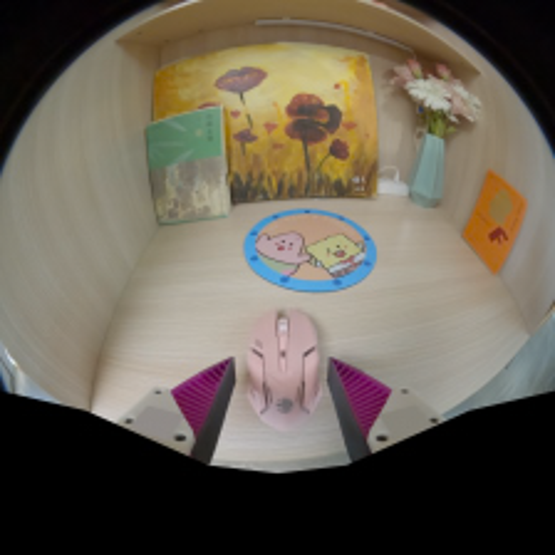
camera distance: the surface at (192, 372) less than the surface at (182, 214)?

Yes

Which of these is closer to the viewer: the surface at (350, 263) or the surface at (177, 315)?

surface at (177, 315)

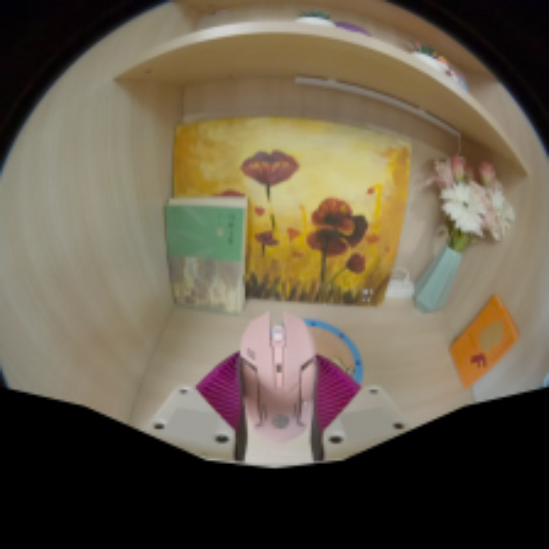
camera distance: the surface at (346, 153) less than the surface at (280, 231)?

Yes

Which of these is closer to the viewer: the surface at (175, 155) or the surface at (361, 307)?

surface at (175, 155)

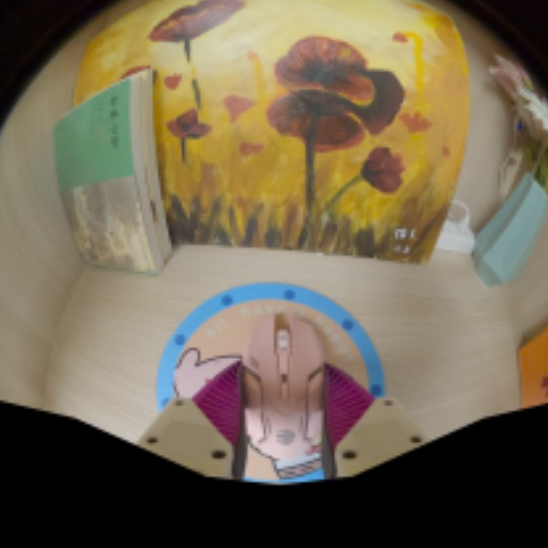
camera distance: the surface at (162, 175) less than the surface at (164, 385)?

No

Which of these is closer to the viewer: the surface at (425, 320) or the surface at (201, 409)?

surface at (201, 409)

